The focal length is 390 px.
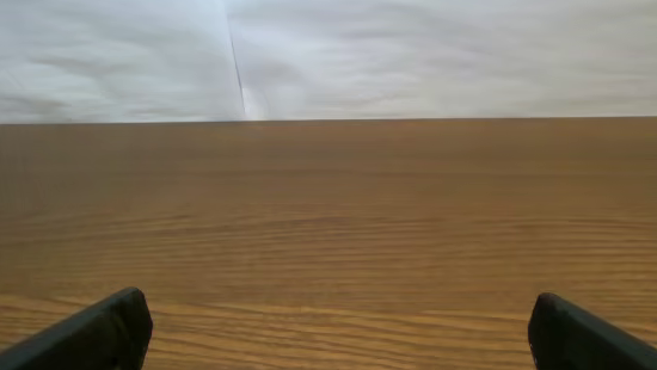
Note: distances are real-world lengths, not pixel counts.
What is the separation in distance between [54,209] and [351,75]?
43.5 cm

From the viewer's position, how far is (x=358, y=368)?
266 millimetres

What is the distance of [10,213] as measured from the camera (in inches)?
18.56

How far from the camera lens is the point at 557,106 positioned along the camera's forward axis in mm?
589

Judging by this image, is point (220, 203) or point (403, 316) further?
point (220, 203)

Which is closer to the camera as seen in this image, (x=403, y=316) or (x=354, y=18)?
(x=403, y=316)

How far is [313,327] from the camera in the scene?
11.71 inches

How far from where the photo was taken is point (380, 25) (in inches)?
22.10

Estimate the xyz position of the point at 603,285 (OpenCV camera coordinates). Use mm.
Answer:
(225, 83, 310)

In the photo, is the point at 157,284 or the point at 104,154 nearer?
the point at 157,284

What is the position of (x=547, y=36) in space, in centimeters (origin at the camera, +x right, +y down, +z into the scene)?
(30.6, -20.7, 53.9)

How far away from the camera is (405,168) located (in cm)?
49.5

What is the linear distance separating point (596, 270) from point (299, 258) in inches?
10.25

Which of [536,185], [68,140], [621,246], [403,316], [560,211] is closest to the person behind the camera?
[403,316]

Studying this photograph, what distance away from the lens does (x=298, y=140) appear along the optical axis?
58.5 cm

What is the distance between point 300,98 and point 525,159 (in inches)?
13.57

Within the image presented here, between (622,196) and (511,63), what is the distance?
0.816 feet

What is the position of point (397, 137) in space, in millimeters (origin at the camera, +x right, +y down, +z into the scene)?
(101, -69, 571)

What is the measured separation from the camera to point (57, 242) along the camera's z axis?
41.5cm

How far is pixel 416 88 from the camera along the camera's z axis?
60.4cm

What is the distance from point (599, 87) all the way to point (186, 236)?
0.601m

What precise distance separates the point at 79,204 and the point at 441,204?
1.402 feet

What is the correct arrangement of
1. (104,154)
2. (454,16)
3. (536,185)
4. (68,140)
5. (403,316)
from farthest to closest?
(68,140), (104,154), (454,16), (536,185), (403,316)
